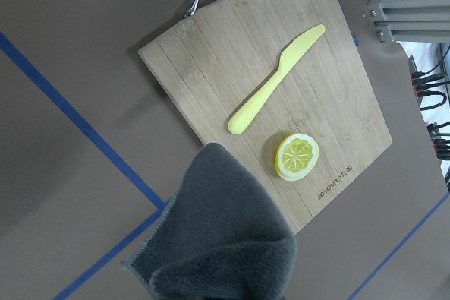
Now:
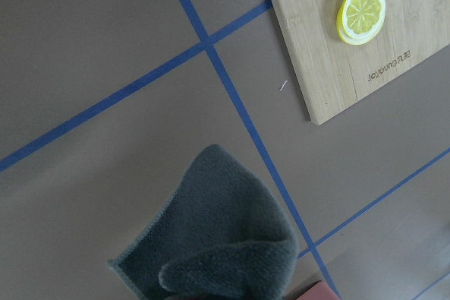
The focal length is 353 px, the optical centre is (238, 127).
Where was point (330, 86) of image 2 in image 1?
[284, 213]
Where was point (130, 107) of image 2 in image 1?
[103, 278]
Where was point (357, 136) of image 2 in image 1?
[322, 242]
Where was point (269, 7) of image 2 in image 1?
hidden
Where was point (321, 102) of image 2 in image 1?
hidden
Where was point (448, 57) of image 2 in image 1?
[390, 156]
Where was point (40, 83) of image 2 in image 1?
[20, 281]
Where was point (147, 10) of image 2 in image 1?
[106, 199]
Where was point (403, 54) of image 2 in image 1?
[345, 169]
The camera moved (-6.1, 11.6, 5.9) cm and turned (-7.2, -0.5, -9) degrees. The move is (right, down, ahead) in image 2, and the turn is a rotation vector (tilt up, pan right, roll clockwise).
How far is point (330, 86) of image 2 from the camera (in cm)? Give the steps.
Match in image 1: (284, 213)
Lens distortion: small
Without the rotation = (284, 213) rotated by (7.2, 0.5, 9) degrees = (276, 174)
Disparity in y = 174 - 86 = 88 px
Pixels from centre = 174 - 127 = 47 px
Depth = (focal length * move down - pixels from centre * move ahead) / disparity = (353 * 11.6 - 47 * 5.9) / 88 = (4094.8 - 277.3) / 88 = 3817.5 / 88 = 43.4 cm
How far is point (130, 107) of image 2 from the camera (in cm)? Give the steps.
Match in image 1: (103, 278)
Lens distortion: small
Without the rotation = (103, 278) rotated by (7.2, 0.5, 9) degrees = (94, 206)
Disparity in y = 206 - 107 = 99 px
Pixels from centre = 206 - 127 = 79 px
Depth = (focal length * move down - pixels from centre * move ahead) / disparity = (353 * 11.6 - 79 * 5.9) / 99 = (4094.8 - 466.1) / 99 = 3628.7 / 99 = 36.7 cm
